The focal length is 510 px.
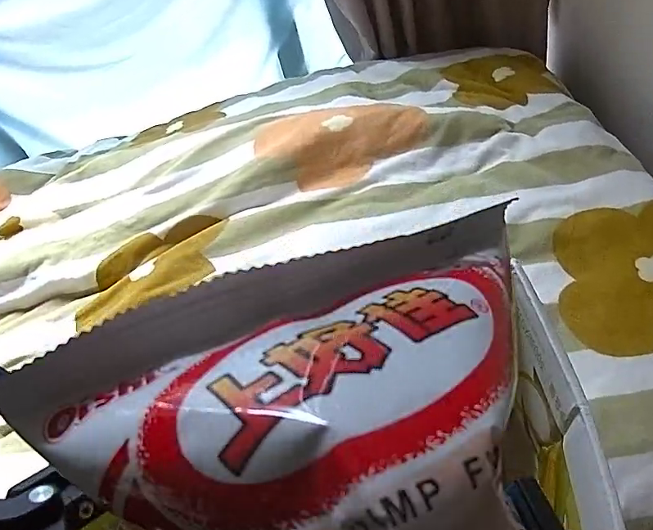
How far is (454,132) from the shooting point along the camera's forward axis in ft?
2.728

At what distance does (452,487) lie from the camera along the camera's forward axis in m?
0.062

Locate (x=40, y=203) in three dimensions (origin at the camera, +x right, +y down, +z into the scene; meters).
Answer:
(-0.640, -0.165, 0.992)

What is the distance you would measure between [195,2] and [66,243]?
29.22 inches

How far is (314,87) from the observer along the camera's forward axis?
3.547ft

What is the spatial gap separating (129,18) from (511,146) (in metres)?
1.035

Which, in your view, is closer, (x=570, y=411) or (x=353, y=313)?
(x=353, y=313)

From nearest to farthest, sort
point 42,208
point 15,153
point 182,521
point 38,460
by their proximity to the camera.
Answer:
point 182,521
point 38,460
point 42,208
point 15,153

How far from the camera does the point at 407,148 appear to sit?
2.720 ft

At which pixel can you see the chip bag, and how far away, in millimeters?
(332, 409), 69 millimeters

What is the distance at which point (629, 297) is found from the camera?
0.538 metres

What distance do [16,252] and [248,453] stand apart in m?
1.041

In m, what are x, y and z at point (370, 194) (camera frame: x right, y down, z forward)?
(0.067, -0.112, 0.783)

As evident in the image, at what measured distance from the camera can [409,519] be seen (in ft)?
0.200

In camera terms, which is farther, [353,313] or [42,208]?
[42,208]

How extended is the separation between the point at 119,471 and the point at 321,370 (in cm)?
3.7

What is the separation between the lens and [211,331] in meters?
0.085

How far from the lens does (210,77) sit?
1338 millimetres
